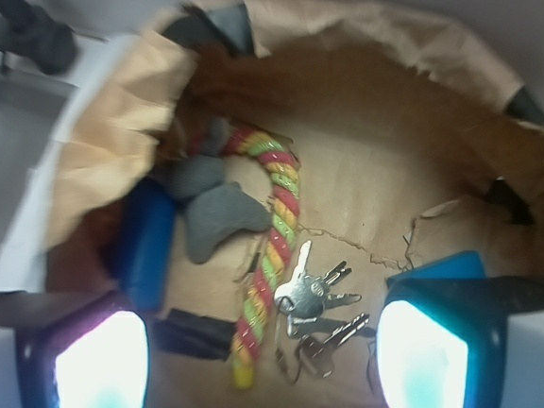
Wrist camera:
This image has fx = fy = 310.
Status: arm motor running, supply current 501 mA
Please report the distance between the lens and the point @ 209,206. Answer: 0.183 m
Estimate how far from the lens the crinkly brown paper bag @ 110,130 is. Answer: 0.117 m
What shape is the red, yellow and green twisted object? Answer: Like a hooked cane
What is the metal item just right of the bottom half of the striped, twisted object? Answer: It is a bunch of keys.
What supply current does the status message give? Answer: 501 mA
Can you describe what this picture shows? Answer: A gripper with two glowing fingertips is above a brown paper lining that holds a striped, twisted cane, a bunch of keys, a grey object and some blue items.
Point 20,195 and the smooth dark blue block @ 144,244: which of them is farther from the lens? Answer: point 20,195
